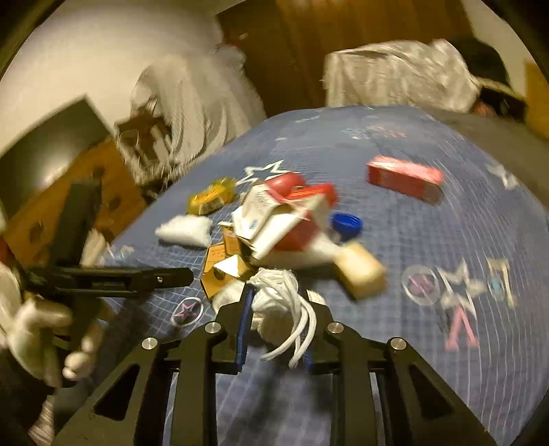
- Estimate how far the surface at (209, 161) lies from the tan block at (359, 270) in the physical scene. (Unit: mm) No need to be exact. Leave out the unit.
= 634
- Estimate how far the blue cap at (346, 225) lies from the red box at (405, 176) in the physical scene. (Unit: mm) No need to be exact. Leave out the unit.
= 140
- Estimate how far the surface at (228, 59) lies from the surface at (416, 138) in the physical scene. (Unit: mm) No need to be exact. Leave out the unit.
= 2252
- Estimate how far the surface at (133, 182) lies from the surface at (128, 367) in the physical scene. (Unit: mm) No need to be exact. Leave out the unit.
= 1158
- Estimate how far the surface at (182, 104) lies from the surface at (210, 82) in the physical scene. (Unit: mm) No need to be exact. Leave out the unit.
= 397
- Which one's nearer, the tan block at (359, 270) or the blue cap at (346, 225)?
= tan block
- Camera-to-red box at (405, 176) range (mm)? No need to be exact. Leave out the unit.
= 263
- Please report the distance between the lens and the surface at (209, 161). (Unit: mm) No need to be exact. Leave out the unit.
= 656
